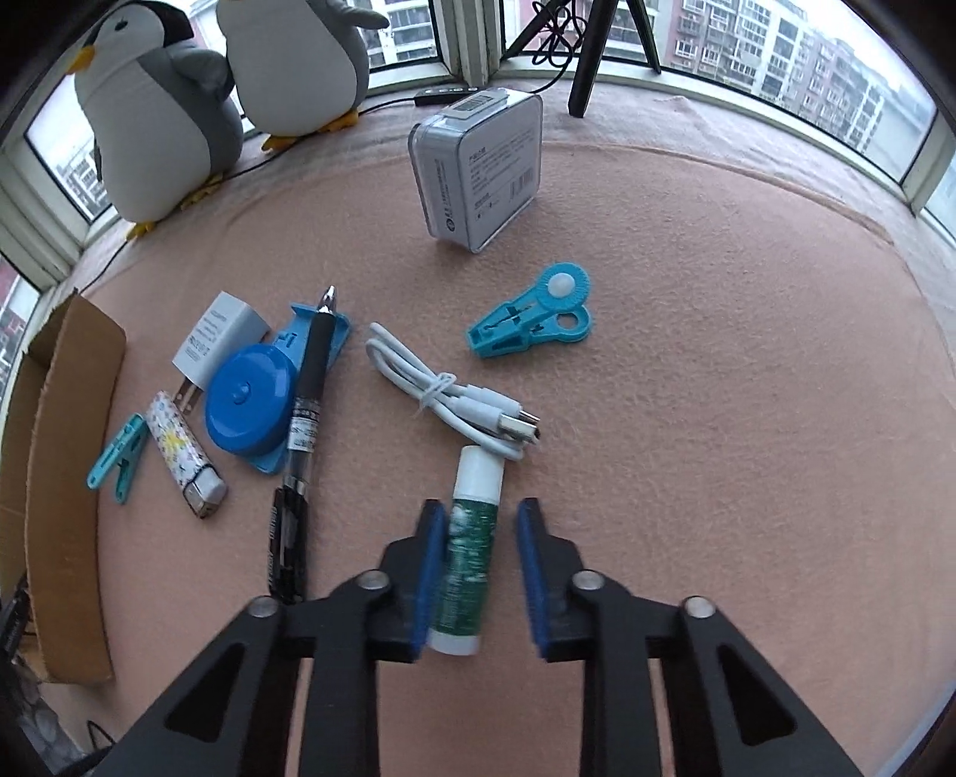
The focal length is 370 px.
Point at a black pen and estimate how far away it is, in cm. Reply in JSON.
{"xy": [290, 502], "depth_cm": 12.1}
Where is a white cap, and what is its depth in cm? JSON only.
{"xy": [479, 476], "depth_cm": 12.0}
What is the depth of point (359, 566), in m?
0.124
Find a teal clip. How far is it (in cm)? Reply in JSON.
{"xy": [523, 322], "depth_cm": 13.2}
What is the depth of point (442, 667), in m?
0.110
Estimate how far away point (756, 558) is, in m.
0.112
